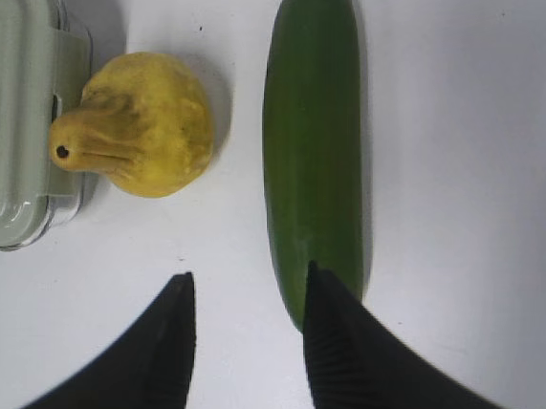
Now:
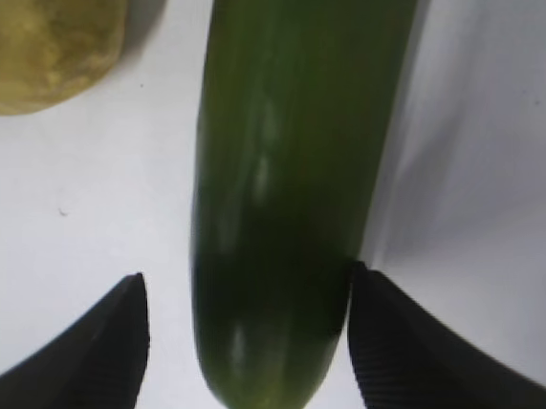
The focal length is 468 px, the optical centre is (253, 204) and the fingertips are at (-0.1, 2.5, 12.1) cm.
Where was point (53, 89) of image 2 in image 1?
[185, 177]
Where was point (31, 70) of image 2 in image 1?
[179, 167]
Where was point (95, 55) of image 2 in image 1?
[204, 156]
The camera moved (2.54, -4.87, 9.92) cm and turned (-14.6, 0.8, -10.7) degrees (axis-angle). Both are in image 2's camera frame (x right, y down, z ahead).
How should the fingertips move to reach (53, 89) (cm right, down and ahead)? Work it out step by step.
Match in image 1: (185, 177)
Lens distortion: small
Without the rotation = (185, 177) rotated by (14.6, -0.8, 10.7) degrees = (193, 40)
Parallax in x = 193 - 53 = 140 px
Pixels from centre = 193 - 253 = -60 px
Depth = (focal length × move right - pixels from centre × move ahead) / parallax = (468 × 2.54 - (-60) × 9.92) / 140 = (1188.72 - (-595.2)) / 140 = 1783.92 / 140 = 12.7 cm
Right of the camera = (x - centre x) × depth / focal length = (53 - 253) × 12.7 / 468 = -5.4 cm
Down from the camera = (y - centre y) × depth / focal length = (89 - 204) × 12.7 / 468 = -3.1 cm
From the fingertips = (right, down, depth) - fingertips = (-5.4, -3.1, 12.7) - (-0.1, 2.5, 12.1) = (-5.3, -5.6, 0.6) cm
Would the fingertips close on that exact spot? no
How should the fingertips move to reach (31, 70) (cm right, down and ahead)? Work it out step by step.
Match in image 1: (179, 167)
Lens distortion: small
Without the rotation = (179, 167) rotated by (14.6, -0.8, 10.7) degrees = (188, 27)
Parallax in x = 188 - 31 = 157 px
Pixels from centre = 188 - 253 = -65 px
Depth = (focal length × move right - pixels from centre × move ahead) / parallax = (468 × 2.54 - (-65) × 9.92) / 157 = (1188.72 - (-644.8)) / 157 = 1833.52 / 157 = 11.7 cm
Right of the camera = (x - centre x) × depth / focal length = (31 - 253) × 11.7 / 468 = -5.5 cm
Down from the camera = (y - centre y) × depth / focal length = (70 - 204) × 11.7 / 468 = -3.4 cm
From the fingertips = (right, down, depth) - fingertips = (-5.5, -3.4, 11.7) - (-0.1, 2.5, 12.1) = (-5.4, -5.9, -0.4) cm
Would the fingertips close on that exact spot? no
